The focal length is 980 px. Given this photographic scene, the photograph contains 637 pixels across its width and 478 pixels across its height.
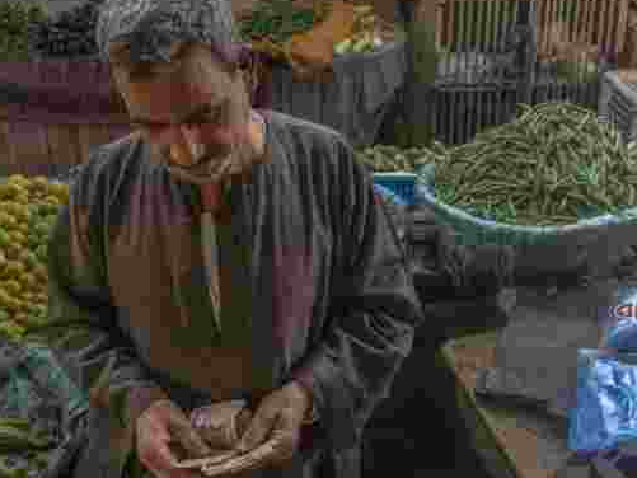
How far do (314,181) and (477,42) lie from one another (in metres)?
5.61

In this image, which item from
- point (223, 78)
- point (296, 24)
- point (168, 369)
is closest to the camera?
point (223, 78)

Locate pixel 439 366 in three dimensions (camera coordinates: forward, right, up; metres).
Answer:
(4.12, 0.51, -0.54)

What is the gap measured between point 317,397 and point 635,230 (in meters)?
2.07

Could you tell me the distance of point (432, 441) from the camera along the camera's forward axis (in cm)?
427

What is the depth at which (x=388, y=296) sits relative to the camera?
240cm

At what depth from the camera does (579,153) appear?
416 cm

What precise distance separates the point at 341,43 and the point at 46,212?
309cm

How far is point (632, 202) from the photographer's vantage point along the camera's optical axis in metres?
3.97

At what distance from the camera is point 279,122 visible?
233 cm

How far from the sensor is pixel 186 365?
2342mm

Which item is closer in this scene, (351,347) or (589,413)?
(351,347)

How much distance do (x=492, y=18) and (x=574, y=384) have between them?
4.81 meters

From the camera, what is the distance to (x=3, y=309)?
4.29m

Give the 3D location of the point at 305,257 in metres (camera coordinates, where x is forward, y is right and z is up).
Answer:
(2.30, -0.03, -0.04)

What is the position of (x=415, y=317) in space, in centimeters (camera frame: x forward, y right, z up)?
(248, 25, -20)

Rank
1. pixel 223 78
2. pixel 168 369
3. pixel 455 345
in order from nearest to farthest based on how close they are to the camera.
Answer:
pixel 223 78 → pixel 168 369 → pixel 455 345

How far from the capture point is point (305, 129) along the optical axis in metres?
2.34

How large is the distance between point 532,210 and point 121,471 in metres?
2.12

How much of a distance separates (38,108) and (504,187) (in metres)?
4.19

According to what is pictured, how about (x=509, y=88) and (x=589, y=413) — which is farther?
(x=509, y=88)

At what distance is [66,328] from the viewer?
2.42 meters

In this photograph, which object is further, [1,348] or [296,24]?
[296,24]
